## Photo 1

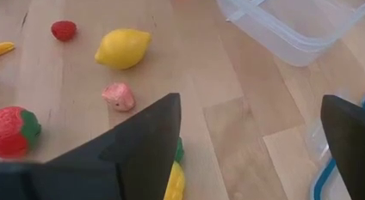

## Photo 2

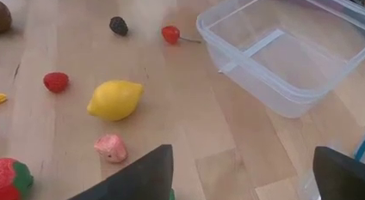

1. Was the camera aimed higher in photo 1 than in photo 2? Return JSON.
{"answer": "no"}
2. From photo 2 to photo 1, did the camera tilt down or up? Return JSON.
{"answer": "down"}
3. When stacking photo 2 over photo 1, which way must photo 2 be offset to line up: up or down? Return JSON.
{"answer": "up"}
